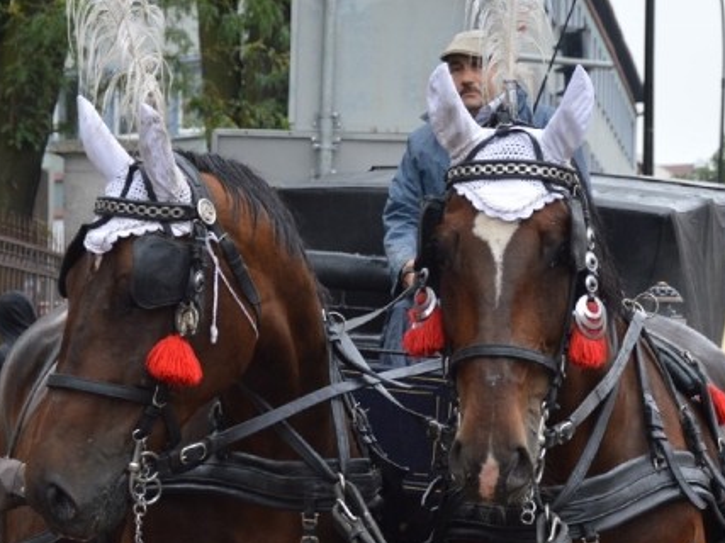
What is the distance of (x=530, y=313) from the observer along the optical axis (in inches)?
175

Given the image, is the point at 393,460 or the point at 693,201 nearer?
the point at 393,460

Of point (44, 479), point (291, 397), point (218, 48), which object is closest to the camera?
point (44, 479)

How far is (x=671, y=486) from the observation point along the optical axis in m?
4.97

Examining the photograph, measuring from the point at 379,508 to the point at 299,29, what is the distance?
7.50 meters

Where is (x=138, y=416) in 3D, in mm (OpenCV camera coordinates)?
(-510, 331, 4404)

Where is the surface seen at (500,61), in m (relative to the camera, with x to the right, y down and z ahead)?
(0.38, -0.58, 5.31)

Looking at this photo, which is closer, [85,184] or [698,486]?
[698,486]

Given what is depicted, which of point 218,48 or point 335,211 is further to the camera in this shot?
point 218,48

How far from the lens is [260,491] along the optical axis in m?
4.85

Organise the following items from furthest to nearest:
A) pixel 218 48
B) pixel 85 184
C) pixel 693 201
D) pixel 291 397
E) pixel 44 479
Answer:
pixel 218 48
pixel 85 184
pixel 693 201
pixel 291 397
pixel 44 479

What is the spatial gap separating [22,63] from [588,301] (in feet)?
48.0

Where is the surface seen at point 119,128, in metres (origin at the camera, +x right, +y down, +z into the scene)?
(-0.69, -0.41, 5.49)

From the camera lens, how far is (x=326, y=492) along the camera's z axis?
493cm

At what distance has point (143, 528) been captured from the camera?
15.7ft

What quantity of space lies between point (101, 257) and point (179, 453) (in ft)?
1.71

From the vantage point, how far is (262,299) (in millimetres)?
4926

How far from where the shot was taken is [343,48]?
12833 millimetres

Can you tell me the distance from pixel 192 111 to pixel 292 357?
1572cm

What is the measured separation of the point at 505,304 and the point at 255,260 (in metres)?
0.79

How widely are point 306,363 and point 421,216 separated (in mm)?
607

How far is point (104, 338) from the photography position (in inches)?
175

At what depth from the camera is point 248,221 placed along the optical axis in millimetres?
4932
